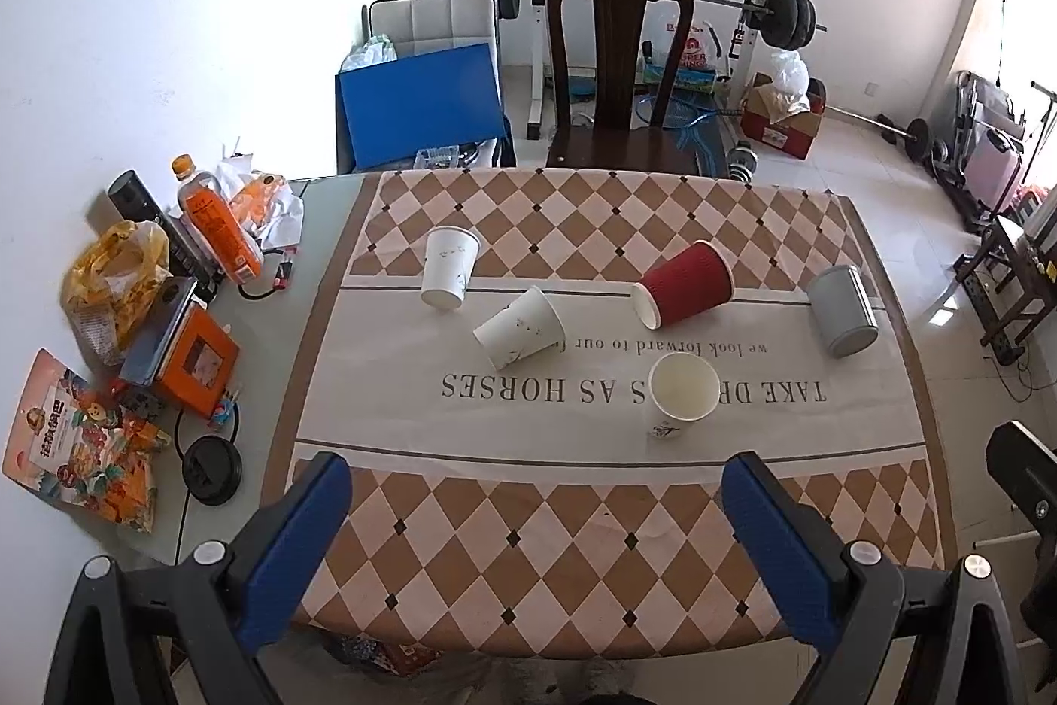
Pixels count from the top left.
Query: Suppose the grey cup @ (841,310) and the black puck trade spots. Would the grey cup @ (841,310) then be the one farther right in the image?
(a) no (b) yes
Result: a
Query: If a sheet slid horizontally across the camera's lens and covered the cream cup @ (683,395) before the black puck, which side did it come in from, left or right?
(a) right (b) left
Result: a
Query: To stop the grey cup @ (841,310) from being pushed sideways into the white cup @ (448,278), which side of the grey cup @ (841,310) should a stopper go on, right or left, as the camera sees it?
(a) left (b) right
Result: a
